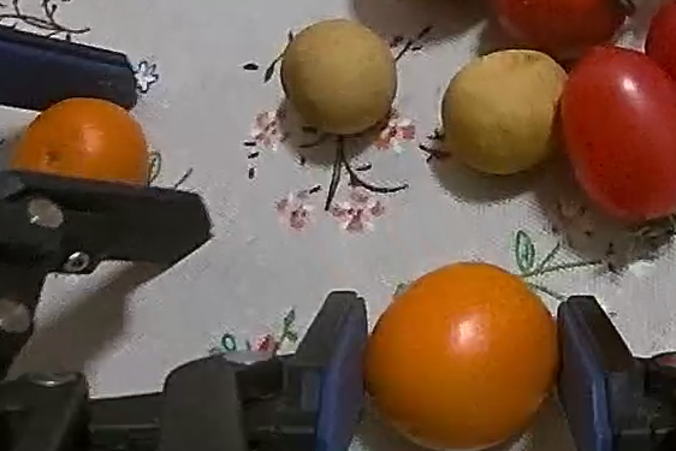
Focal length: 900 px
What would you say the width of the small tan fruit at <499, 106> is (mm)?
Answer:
23 mm.
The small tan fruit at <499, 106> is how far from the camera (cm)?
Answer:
18 cm.
